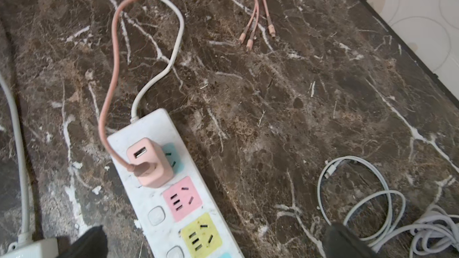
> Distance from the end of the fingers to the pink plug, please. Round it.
0.12 m
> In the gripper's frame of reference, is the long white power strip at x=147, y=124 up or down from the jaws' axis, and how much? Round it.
0.05 m down
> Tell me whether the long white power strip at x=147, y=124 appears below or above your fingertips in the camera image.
above
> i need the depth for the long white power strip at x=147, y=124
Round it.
0.27 m
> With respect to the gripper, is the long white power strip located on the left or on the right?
left
